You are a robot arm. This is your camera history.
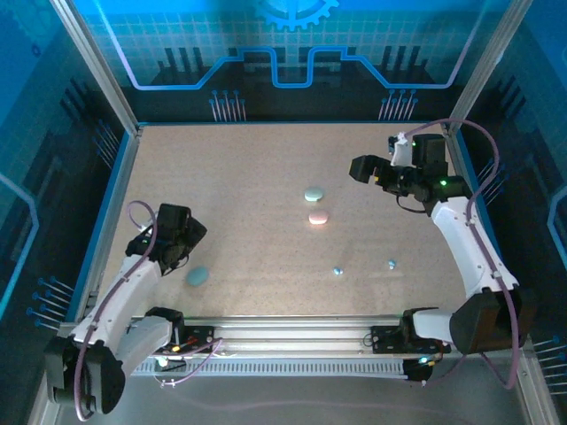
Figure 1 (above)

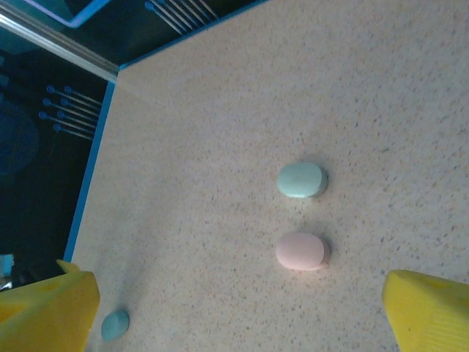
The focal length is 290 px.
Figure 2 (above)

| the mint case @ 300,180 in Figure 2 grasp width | 4.2 cm |
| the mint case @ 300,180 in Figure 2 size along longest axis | 6.0 cm |
